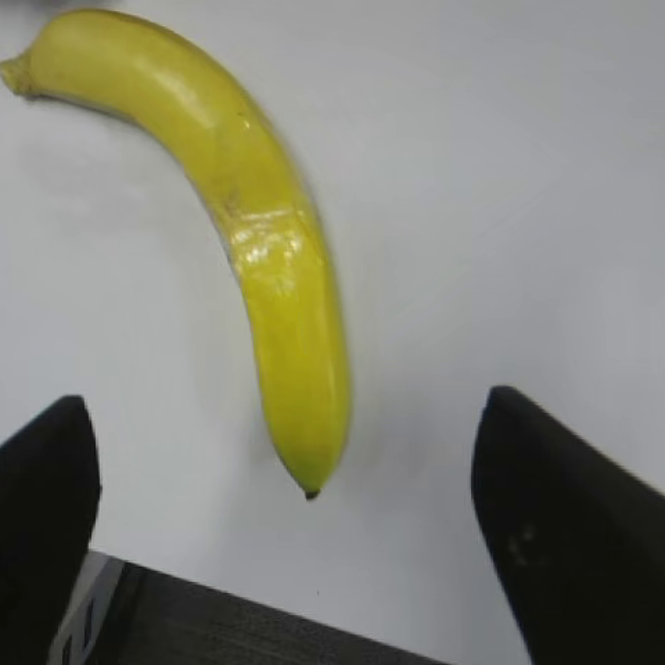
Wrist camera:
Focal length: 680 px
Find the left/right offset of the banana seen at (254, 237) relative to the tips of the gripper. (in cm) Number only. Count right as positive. -1.0
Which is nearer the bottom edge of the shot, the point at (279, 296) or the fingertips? the fingertips
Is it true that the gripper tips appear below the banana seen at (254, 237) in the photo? yes
